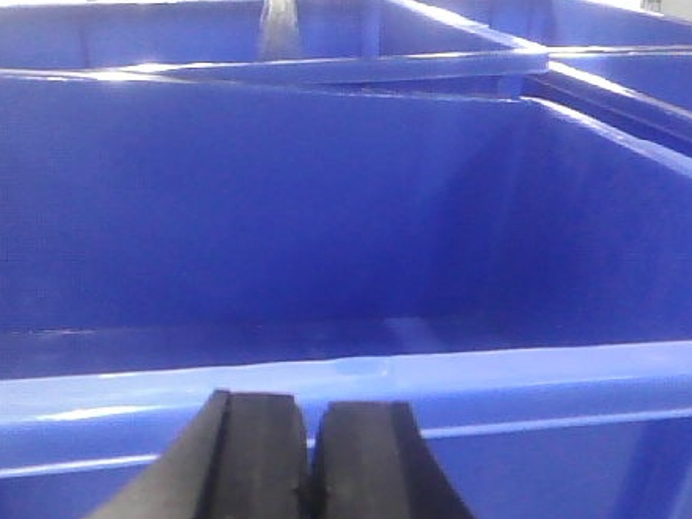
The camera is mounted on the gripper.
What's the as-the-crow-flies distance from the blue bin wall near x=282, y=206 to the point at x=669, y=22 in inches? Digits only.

24.9

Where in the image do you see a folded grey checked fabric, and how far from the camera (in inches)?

No folded grey checked fabric in this image.

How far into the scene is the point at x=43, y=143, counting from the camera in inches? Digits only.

17.8

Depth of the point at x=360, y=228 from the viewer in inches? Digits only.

21.2

